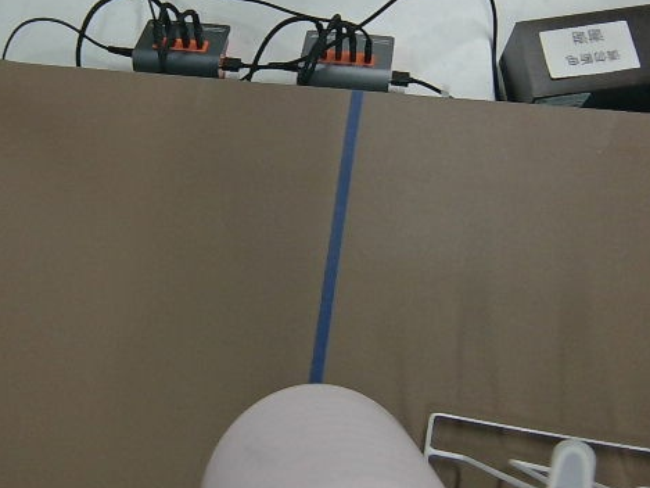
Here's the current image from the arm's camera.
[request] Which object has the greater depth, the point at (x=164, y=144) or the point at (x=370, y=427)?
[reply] the point at (x=164, y=144)
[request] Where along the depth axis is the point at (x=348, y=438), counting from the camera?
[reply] about 15.9 centimeters
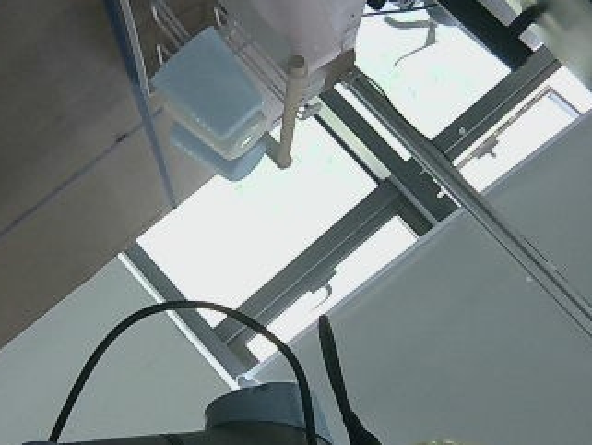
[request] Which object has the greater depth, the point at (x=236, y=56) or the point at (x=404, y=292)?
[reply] the point at (x=404, y=292)
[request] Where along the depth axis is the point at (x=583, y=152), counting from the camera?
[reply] about 290.5 centimeters
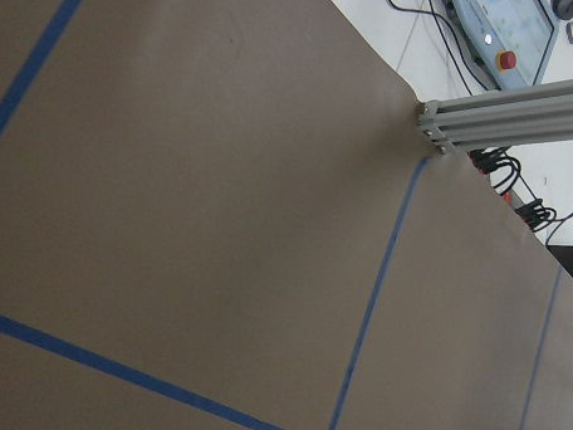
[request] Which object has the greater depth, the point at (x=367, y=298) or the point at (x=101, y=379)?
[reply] the point at (x=367, y=298)
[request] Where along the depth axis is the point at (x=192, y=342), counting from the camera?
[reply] about 48.7 centimeters
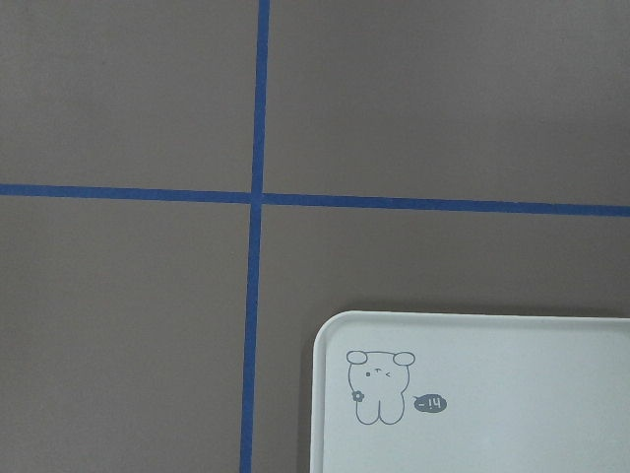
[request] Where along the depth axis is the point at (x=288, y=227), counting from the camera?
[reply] about 41.0 centimeters
